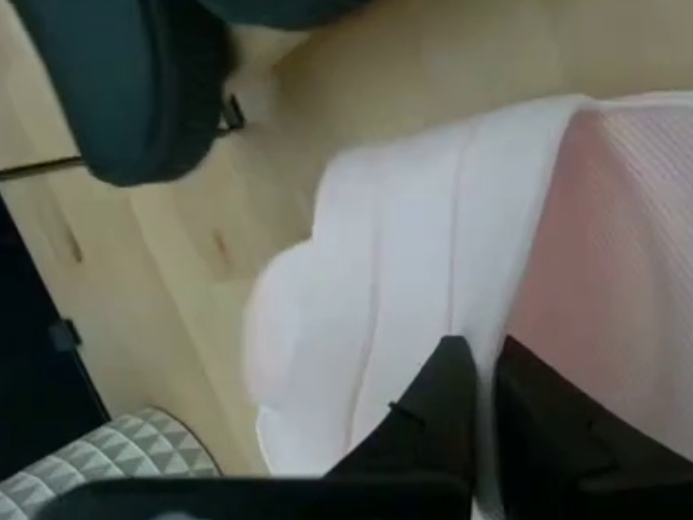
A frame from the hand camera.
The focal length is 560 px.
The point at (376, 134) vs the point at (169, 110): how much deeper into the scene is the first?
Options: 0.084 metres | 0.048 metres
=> 0.048 metres
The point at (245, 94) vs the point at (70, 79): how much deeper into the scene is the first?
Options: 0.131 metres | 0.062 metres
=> 0.062 metres
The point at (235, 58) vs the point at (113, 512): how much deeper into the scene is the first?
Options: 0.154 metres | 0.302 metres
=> 0.154 metres
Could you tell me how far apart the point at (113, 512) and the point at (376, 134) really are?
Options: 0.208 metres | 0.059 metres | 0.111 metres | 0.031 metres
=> 0.208 metres
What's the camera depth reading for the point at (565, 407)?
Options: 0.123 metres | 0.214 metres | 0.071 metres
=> 0.071 metres
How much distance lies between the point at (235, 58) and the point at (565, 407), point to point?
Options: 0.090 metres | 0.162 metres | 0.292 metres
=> 0.162 metres
